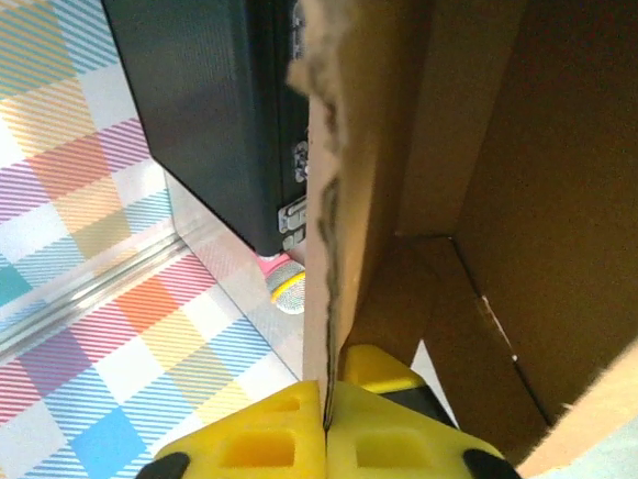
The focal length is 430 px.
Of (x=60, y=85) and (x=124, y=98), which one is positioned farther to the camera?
(x=124, y=98)

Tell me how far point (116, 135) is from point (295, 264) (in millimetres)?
325

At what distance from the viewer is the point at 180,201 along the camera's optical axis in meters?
0.707

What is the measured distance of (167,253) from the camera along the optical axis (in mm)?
857

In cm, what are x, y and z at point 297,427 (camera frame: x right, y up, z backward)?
(-0.4, -3.1, -7.0)

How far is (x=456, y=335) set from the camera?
0.227 metres

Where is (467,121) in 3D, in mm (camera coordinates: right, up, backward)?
(72, 58, -211)

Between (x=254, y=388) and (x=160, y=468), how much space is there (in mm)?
757

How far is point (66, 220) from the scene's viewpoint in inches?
24.99

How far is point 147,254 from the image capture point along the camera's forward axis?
2.758 ft

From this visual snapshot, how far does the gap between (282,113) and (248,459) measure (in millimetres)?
238

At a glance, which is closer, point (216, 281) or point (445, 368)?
point (445, 368)

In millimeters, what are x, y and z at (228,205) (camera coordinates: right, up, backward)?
(-77, 29, -370)

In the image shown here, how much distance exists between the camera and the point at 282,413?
2.97 inches

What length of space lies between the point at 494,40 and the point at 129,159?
0.573 m

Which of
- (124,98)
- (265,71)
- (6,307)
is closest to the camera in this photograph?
(265,71)

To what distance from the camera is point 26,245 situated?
2.028ft

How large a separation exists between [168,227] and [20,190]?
1.004ft

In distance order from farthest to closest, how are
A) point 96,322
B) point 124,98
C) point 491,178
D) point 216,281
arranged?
point 216,281 > point 96,322 > point 124,98 > point 491,178

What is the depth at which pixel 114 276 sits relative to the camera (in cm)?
80.6

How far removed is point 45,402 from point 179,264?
323mm

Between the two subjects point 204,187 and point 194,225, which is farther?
point 194,225

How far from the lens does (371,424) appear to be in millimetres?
71
